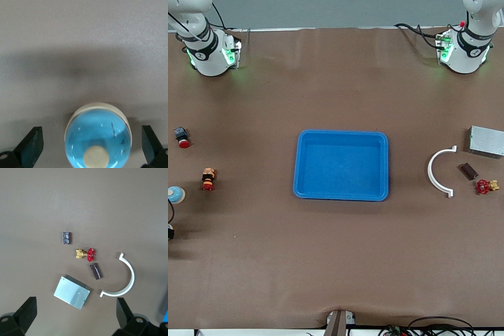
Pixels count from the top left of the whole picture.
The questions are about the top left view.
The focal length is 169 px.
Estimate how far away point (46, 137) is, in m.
0.169
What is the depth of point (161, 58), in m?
0.160
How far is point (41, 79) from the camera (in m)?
0.165
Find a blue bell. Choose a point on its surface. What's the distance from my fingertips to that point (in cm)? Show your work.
Where the fingertips would meet: pixel (92, 129), depth ≈ 16.4 cm
Blue bell: pixel (98, 139), depth ≈ 13.0 cm
Forward = object depth − fingertip depth = 13.0 − 16.4 = -3.4 cm
Right of the fingertips ≈ 0.7 cm
Down from the fingertips ≈ -0.4 cm
Straight-line distance = √(forward² + right² + down²) = √((-3.4)² + 0.7² + (-0.4)²) = 3.5 cm
